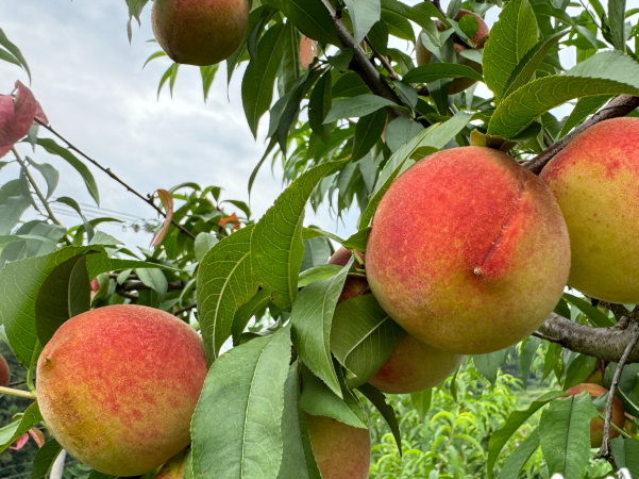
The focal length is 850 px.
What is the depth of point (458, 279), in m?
0.31
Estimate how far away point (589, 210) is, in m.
0.33
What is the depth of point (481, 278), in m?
0.31
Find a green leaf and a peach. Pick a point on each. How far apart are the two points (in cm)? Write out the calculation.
Green leaf: at (571, 87), depth ≈ 29.5 cm
Peach: at (468, 251), depth ≈ 30.7 cm
Difference across the image ≈ 6.6 cm
Depth difference = 30.7 - 29.5 = 1.2 cm
Total distance = √(difference across the image² + depth difference²) = √(6.6² + 1.2²) = 6.7 cm
